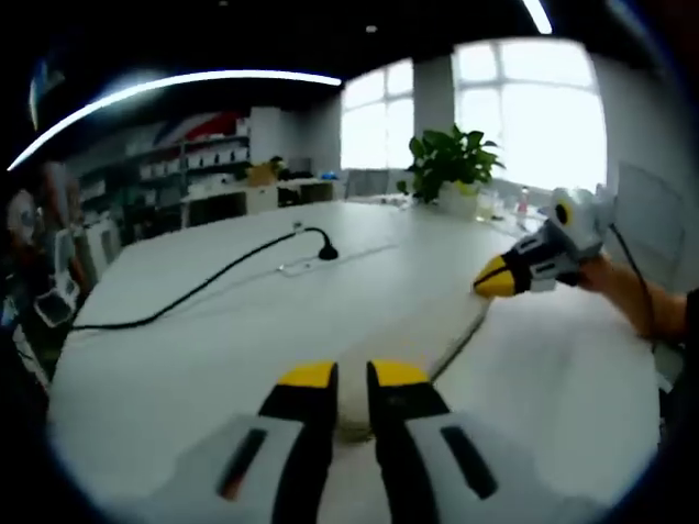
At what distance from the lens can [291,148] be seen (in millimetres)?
4540

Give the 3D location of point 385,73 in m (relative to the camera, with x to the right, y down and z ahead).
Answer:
(0.528, -2.905, 2.628)

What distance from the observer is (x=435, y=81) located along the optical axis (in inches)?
81.66

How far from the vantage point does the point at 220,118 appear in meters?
3.477

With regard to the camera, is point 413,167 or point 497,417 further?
point 413,167

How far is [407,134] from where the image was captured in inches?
107.67

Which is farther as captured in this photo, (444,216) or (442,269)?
(444,216)

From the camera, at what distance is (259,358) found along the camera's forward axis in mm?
193

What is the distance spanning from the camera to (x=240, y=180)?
2.702 meters

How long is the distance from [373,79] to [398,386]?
4.112 meters

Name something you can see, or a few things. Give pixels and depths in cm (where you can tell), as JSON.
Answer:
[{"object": "potted plant", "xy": [447, 164], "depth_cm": 77.0}, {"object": "white table", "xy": [162, 372]}, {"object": "plug", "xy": [323, 252], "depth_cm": 39.9}, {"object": "flat beige cutlery case", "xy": [405, 322], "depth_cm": 19.6}]

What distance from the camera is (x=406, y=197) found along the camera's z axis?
1.204 metres

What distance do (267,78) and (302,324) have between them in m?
4.777

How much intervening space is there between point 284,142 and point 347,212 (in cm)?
456.1

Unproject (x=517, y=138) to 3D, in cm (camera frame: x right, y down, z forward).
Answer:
(168.0, -124.1, 161.1)

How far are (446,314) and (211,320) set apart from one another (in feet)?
0.874

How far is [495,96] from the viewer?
1604 mm

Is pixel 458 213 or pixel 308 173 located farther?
pixel 308 173
